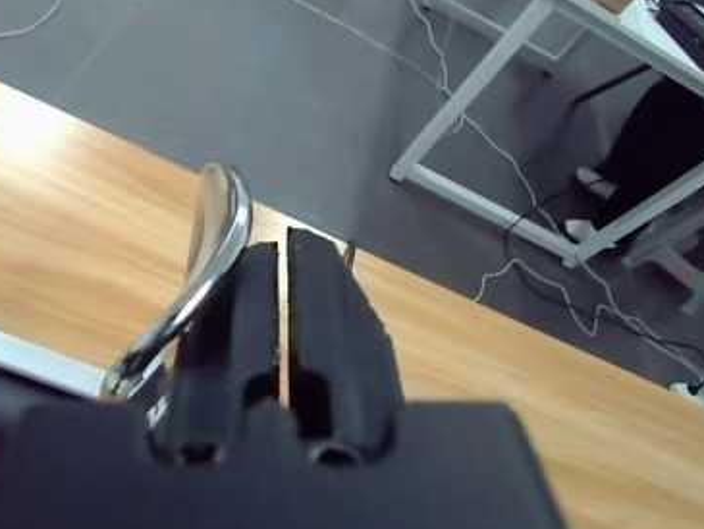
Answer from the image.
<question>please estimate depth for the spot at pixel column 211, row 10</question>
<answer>~200.7 cm</answer>
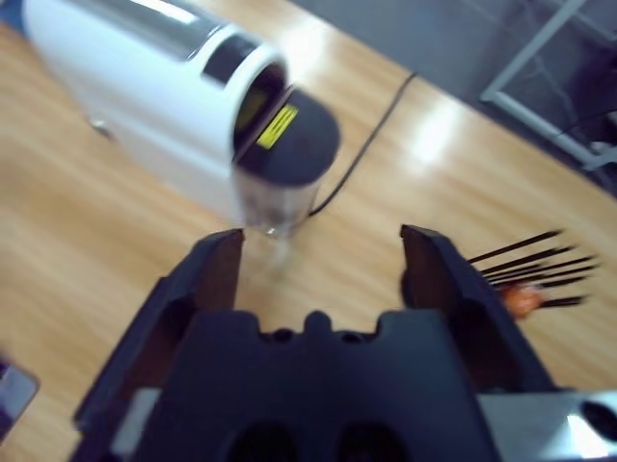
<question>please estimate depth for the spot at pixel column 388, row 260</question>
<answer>~41.8 cm</answer>
